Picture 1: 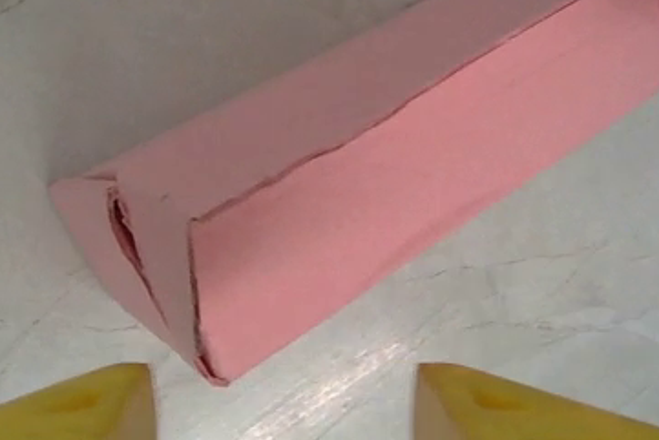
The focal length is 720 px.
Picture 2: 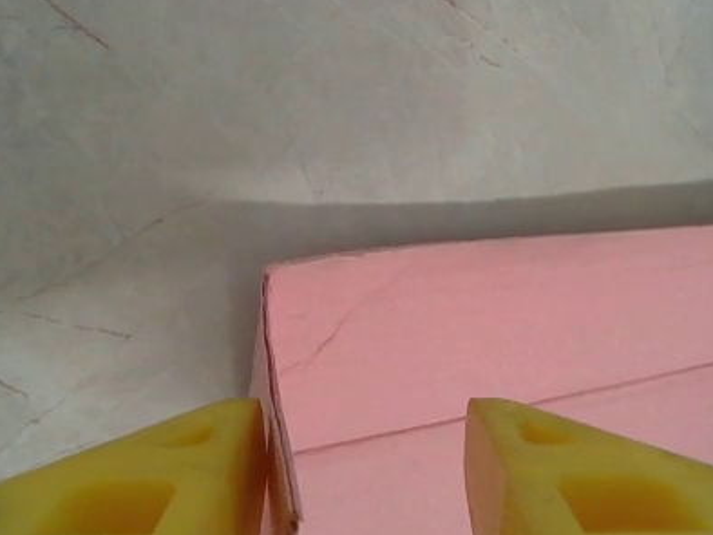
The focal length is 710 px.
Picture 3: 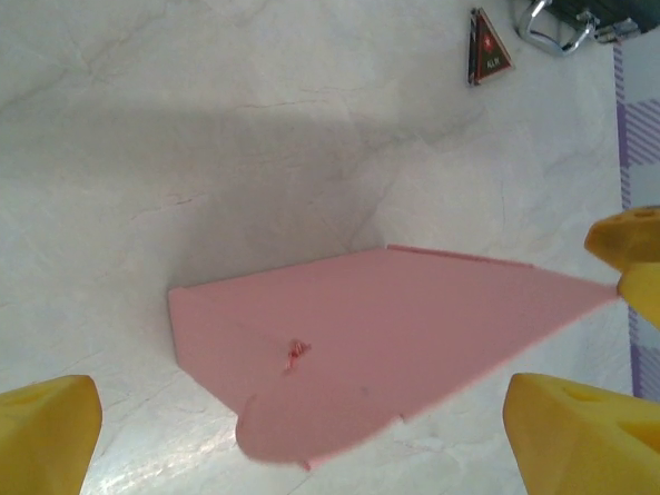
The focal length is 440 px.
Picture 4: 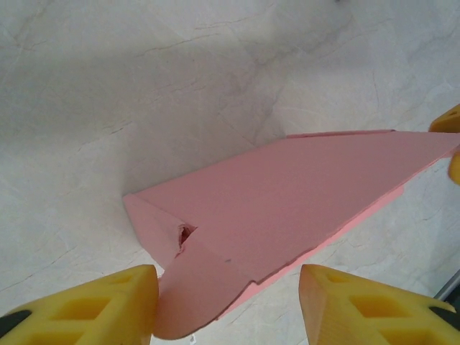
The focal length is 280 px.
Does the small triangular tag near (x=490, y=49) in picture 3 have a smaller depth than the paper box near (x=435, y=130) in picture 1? no
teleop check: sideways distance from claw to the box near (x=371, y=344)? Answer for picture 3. right by 0.023 m
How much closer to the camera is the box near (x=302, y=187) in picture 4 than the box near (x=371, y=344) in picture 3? 0.023 m
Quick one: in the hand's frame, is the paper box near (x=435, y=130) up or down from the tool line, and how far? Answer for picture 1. up by 0.005 m
